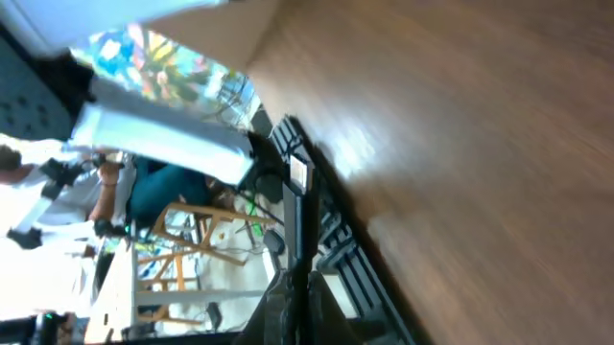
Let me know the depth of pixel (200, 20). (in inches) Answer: 31.0
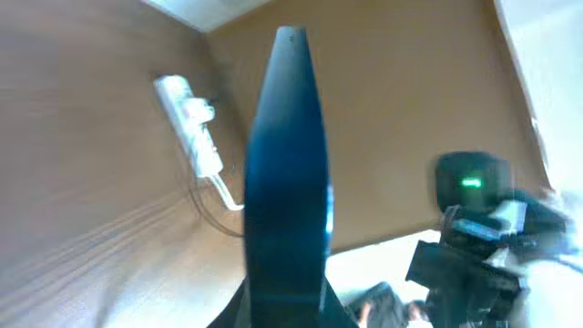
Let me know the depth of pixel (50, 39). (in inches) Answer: 13.9
